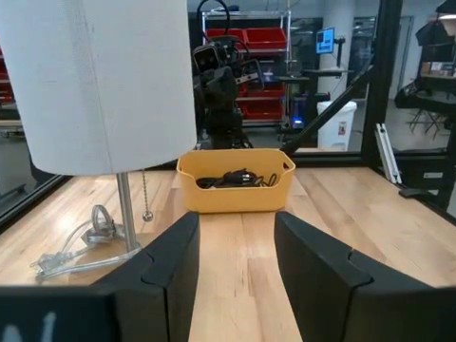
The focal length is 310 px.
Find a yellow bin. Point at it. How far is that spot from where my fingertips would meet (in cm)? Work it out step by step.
Where the fingertips would meet: at (240, 227), depth ≈ 11.0 cm
Yellow bin: at (264, 161), depth ≈ 63.1 cm
Forward = object depth − fingertip depth = 63.1 − 11.0 = 52.1 cm
Right of the fingertips ≈ 9.8 cm
Down from the fingertips ≈ -4.4 cm
Distance = √(forward² + right² + down²) = √(52.1² + 9.8² + (-4.4)²) = 53.2 cm
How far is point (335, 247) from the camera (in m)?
0.076
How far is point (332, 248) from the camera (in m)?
0.076
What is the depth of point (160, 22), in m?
0.227
